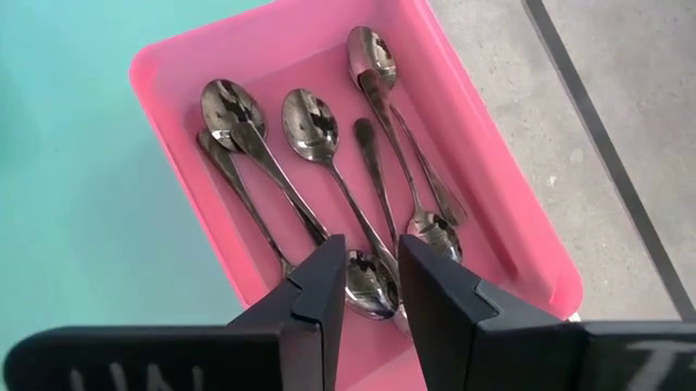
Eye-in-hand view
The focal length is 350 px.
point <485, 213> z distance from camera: 26.6 centimeters
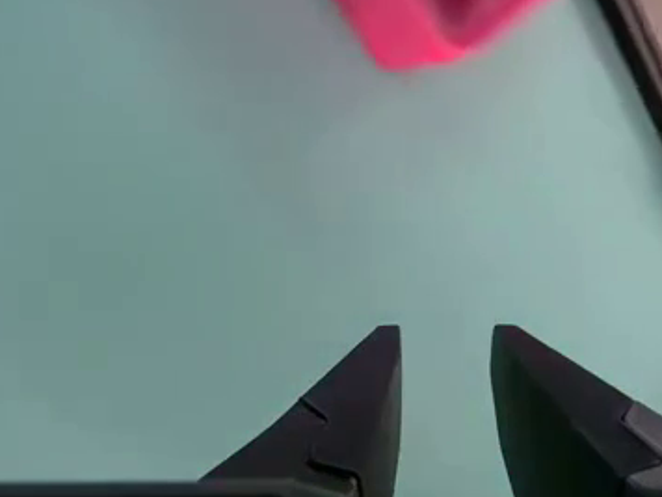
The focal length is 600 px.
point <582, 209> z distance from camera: 38.0 centimeters
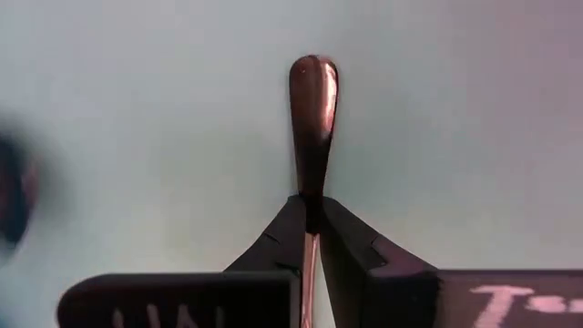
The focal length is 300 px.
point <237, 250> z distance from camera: 12.1 centimeters
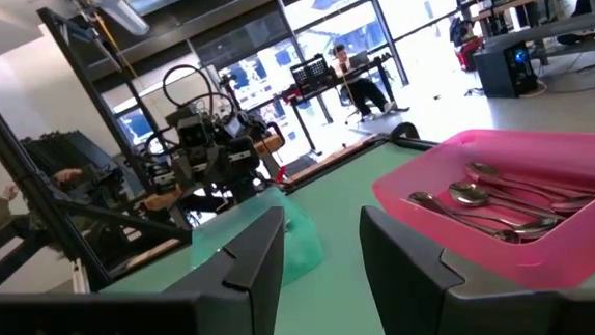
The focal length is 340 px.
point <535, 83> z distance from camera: 267.1 centimeters
